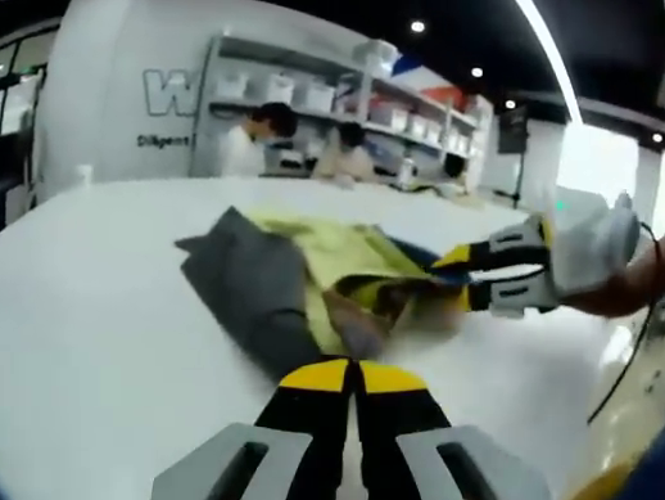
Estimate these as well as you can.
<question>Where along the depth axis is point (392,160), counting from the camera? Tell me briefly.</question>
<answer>The distance from the camera to point (392,160) is 339.0 cm.</answer>
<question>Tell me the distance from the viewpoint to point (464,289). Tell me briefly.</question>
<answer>In camera coordinates, point (464,289) has a depth of 23.2 cm.</answer>
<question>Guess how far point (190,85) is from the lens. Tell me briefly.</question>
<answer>The camera is separated from point (190,85) by 202.3 cm.</answer>
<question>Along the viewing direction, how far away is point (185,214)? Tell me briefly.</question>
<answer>Along the camera's viewing axis, point (185,214) is 47.5 cm out.</answer>
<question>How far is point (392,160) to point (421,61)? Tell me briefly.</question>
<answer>The real-world distance between point (392,160) and point (421,61) is approximately 186.9 cm.</answer>
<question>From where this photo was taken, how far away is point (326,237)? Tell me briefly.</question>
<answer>Looking through the camera, point (326,237) is about 32.5 cm away.</answer>
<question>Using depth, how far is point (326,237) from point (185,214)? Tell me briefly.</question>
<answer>Between point (326,237) and point (185,214), the distance is 32.4 cm.</answer>
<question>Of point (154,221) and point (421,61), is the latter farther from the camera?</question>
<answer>Yes.</answer>
